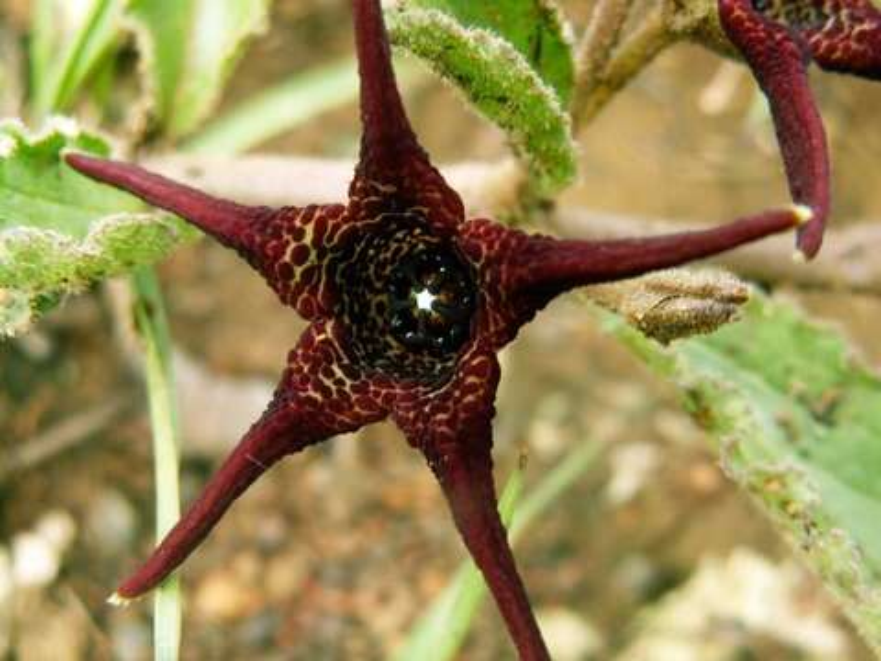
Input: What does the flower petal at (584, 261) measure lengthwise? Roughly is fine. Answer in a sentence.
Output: My estimate is 17 millimeters.
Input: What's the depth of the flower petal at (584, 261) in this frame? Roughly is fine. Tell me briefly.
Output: Close to 100 millimeters.
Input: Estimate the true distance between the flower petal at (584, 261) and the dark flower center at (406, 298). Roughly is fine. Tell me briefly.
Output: About 18 millimeters, straight-line.
